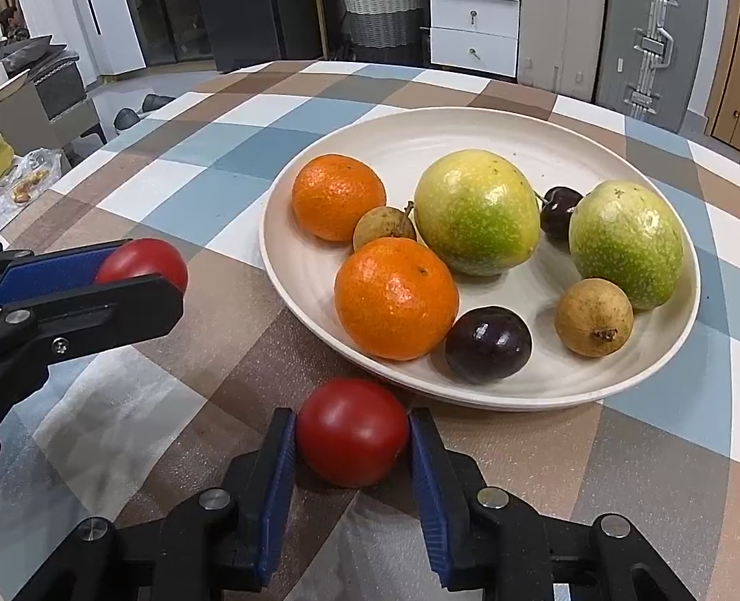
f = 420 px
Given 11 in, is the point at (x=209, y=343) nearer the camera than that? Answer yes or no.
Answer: yes
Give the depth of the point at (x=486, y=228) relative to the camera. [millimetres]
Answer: ~140 mm
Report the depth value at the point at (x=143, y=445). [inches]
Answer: ~5.2 in
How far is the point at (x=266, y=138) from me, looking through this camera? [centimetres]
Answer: ~28.6 cm
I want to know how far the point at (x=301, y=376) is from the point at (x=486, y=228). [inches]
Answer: ~3.3 in
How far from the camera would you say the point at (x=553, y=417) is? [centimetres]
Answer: ~13.1 cm
